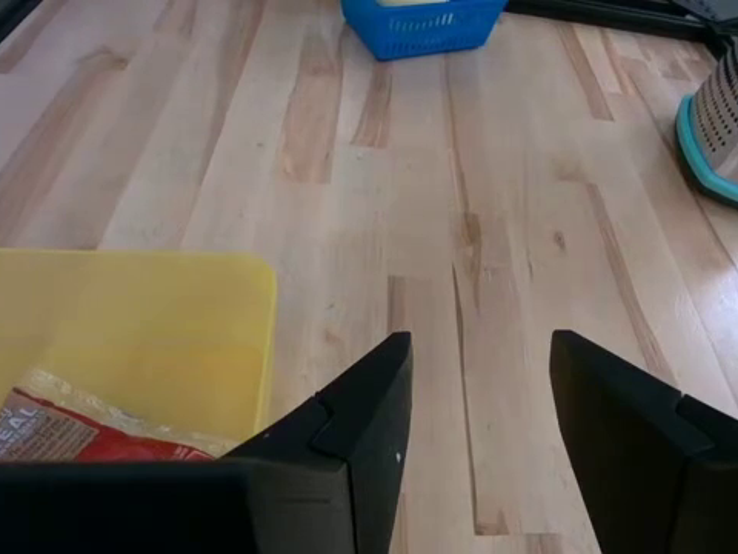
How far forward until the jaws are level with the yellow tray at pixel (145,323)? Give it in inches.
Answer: 5.4 in
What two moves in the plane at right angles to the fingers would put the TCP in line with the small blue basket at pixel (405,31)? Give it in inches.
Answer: Left 1.9 in, up 4.0 in
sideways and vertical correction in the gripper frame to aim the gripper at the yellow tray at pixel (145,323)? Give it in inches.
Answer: Left 6.6 in, down 2.4 in
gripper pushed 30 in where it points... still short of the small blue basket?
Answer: No
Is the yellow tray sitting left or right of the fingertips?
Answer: Left
